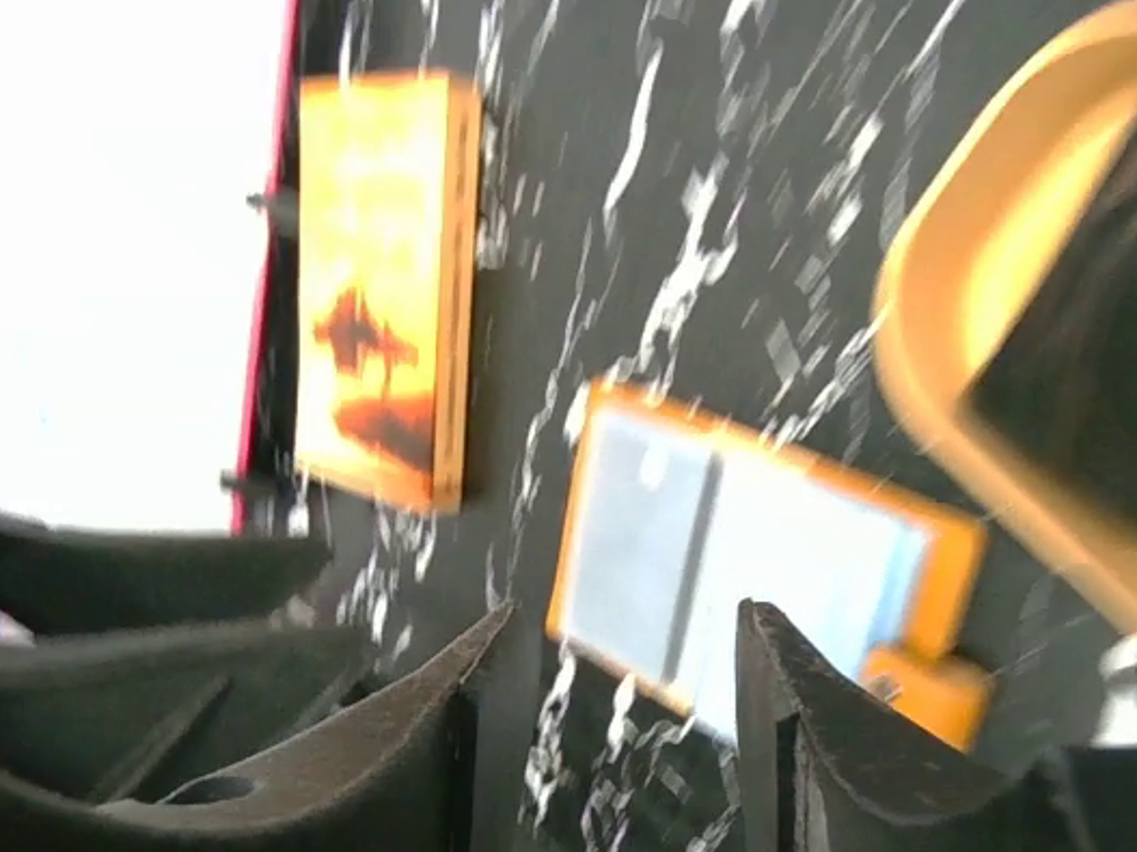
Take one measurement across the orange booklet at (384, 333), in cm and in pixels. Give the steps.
Physical size ≈ 18.1 cm
Edge pixels: (381, 500), (390, 73)
Apparent size = sqrt((390 - 381)^2 + (500 - 73)^2) = 427 px
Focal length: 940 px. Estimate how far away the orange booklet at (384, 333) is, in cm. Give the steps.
Depth = focal length * physical size / apparent size = 940 * 18.1 / 427 = 39.8 cm
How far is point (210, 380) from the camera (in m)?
0.486
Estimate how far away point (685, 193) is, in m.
0.316
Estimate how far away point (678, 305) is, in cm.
32.4
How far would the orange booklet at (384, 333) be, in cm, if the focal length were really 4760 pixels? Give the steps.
Depth = focal length * physical size / apparent size = 4760 * 18.1 / 427 = 201.8 cm
